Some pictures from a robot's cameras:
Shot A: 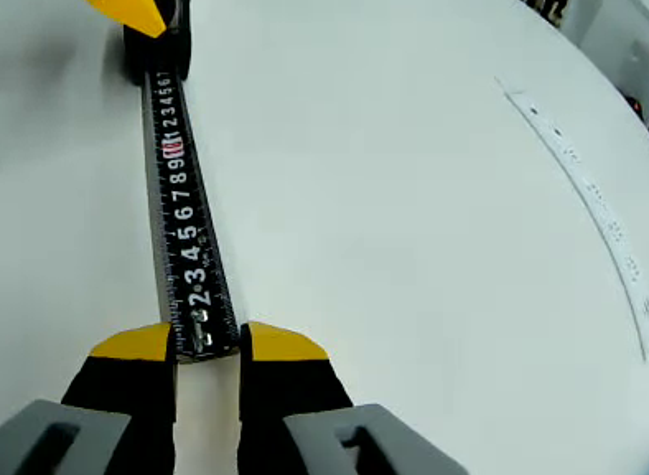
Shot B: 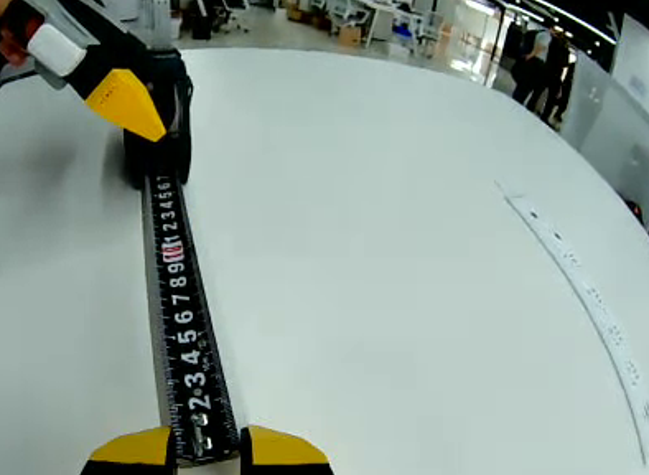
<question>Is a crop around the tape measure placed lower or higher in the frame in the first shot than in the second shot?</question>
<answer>higher</answer>
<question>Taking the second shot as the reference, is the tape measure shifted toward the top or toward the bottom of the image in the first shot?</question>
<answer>toward the top</answer>
